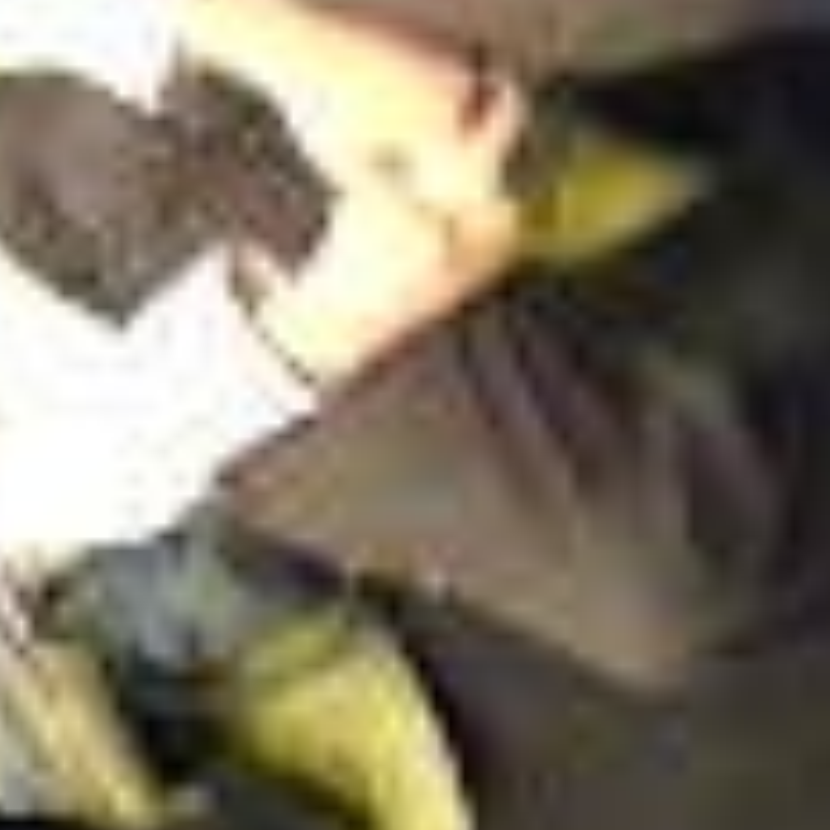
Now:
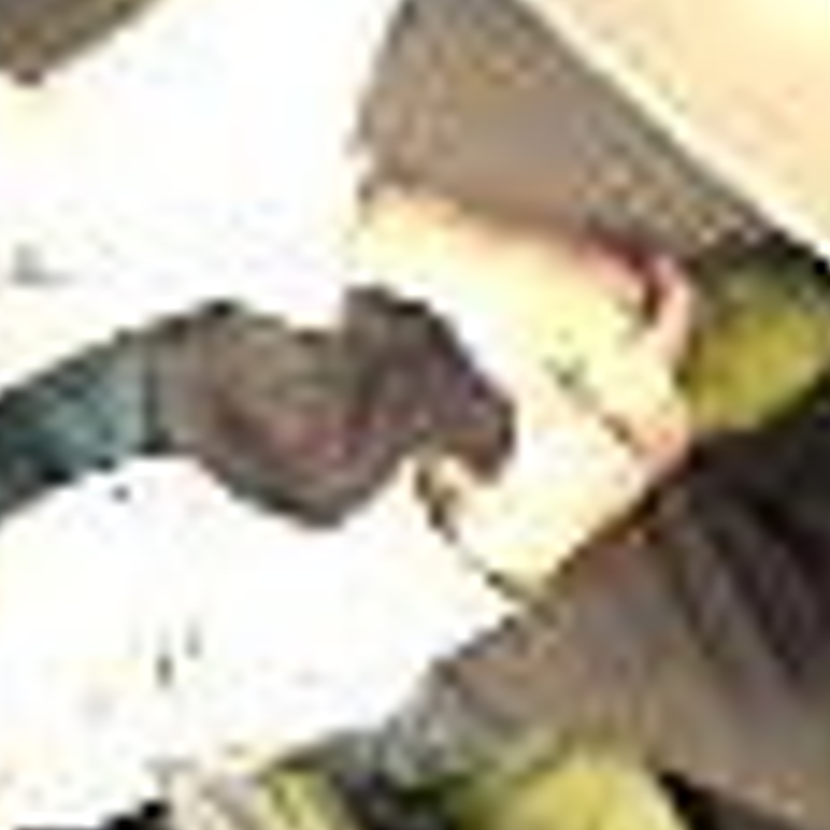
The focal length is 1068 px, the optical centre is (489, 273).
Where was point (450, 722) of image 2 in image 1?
[223, 590]
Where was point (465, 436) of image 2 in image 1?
[278, 226]
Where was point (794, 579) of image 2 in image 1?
[597, 411]
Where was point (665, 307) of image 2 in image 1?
[498, 110]
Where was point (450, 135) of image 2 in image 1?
out of view
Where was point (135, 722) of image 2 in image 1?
out of view
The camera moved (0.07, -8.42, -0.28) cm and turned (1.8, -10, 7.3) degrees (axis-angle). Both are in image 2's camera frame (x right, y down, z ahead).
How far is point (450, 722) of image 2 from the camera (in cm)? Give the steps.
In image 1: (223, 590)
Lens distortion: too large to triangulate
Depth by eye: about 112.8 cm
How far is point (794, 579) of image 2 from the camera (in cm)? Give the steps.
In image 1: (597, 411)
Lens distortion: too large to triangulate
Depth by eye: about 52.7 cm
